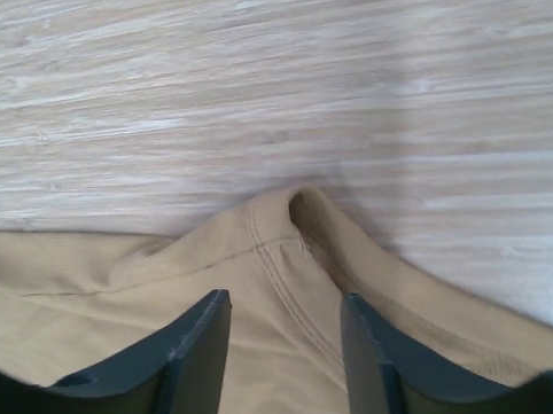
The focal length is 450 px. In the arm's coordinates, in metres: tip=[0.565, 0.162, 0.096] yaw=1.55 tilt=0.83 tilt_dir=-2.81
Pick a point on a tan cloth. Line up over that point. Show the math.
Tan cloth: at (38, 304)
Spot straight below the gripper: (331, 272)
Error right in the picture ≈ -0.200 m
Error up in the picture ≈ -0.036 m
Picture right, in the arm's axes = (cos(yaw), sin(yaw)) = (cos(1.55), sin(1.55)) = (0.021, 1.000)
Picture up, in the arm's axes = (-sin(yaw), cos(yaw)) = (-1.000, 0.021)
Move = error right × picture right + error up × picture up = -0.200 × (0.021, 1.000) + (-0.036) × (-1.000, 0.021) = (0.032, -0.201) m
Goal = tip + move = (0.565, 0.162) + (0.032, -0.201) = (0.597, -0.039) m
Distance to move = √(0.032² + (-0.201)²) = 0.204 m
Already lined up (within 0.02 m)? 0.204 ≥ 0.02, so no
